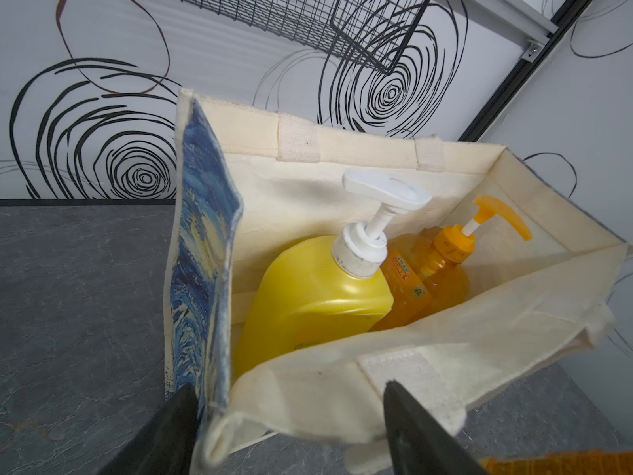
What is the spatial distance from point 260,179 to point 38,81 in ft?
1.212

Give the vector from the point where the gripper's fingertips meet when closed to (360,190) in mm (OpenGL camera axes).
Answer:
(34, 76, -59)

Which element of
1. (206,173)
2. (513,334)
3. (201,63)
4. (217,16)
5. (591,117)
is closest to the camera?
(206,173)

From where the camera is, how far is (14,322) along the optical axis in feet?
0.852

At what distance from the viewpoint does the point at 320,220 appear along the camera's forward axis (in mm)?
238

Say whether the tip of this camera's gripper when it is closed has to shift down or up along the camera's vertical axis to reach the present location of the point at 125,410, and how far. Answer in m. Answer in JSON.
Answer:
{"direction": "down", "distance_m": 0.118}

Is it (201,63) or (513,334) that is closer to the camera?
(513,334)

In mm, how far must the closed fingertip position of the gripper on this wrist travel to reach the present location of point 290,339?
110

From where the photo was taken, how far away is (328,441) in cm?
8.8

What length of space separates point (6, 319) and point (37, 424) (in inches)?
4.67

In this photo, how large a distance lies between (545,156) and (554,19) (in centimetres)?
25.2

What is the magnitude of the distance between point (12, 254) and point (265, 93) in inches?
16.49

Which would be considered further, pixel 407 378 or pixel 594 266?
pixel 594 266

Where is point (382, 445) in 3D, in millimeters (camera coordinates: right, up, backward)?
(22, -67, -94)

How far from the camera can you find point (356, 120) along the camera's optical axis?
22.72 inches

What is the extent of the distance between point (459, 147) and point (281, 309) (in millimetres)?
241

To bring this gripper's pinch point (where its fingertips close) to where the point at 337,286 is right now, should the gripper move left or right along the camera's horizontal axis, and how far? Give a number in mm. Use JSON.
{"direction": "right", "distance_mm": 24}

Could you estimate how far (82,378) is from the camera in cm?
25.7

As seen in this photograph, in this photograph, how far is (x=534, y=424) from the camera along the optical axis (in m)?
0.469

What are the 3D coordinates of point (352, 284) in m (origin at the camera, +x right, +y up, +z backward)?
(0.024, -0.031, -0.190)

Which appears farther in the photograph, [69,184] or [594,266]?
[69,184]

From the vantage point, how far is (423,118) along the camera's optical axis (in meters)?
0.654

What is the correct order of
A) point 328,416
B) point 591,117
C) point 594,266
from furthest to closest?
point 591,117
point 594,266
point 328,416

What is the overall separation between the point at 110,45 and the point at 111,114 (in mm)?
87

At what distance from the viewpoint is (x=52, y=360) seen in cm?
25.5

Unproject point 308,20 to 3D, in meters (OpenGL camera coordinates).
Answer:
(-0.014, 0.304, -0.401)

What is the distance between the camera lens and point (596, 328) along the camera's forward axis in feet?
0.624
